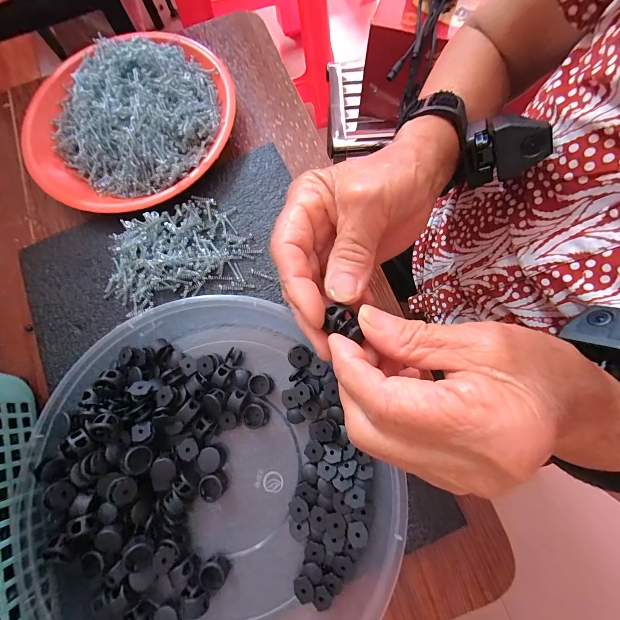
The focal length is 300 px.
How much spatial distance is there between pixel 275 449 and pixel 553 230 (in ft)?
0.822

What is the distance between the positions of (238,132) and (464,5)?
411 millimetres

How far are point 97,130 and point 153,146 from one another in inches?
2.39

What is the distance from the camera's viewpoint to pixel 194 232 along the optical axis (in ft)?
0.845

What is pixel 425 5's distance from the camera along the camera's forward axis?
42.3 cm

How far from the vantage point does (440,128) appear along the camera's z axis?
192mm

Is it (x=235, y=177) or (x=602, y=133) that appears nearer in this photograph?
(x=602, y=133)

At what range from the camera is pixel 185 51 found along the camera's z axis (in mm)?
288

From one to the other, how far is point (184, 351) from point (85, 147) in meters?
0.211

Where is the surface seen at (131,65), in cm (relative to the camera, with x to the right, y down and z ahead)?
(-15.5, -21.3, 26.2)

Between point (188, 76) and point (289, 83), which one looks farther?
point (289, 83)

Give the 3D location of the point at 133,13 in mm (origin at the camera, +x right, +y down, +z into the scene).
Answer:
(-538, -903, 916)

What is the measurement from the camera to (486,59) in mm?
230

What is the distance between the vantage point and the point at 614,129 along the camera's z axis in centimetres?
16.8

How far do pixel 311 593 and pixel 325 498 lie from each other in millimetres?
53

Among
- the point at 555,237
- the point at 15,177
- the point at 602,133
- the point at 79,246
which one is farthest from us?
the point at 15,177

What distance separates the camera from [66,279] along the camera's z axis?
10.26 inches

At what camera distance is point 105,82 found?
0.264 metres

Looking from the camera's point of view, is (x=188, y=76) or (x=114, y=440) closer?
(x=114, y=440)

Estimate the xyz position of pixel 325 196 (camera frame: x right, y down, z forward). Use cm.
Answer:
(0.9, -6.3, 16.6)

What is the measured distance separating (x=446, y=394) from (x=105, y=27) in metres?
0.840

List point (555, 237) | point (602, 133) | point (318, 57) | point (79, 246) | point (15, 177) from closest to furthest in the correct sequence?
point (602, 133), point (555, 237), point (79, 246), point (15, 177), point (318, 57)

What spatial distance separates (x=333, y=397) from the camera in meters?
0.214
